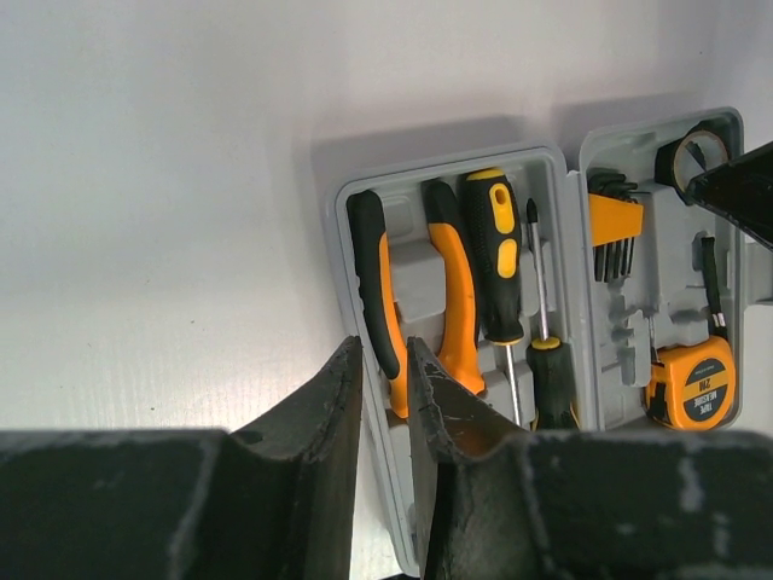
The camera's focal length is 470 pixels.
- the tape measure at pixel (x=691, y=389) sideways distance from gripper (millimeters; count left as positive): -185
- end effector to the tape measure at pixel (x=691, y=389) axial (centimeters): 5
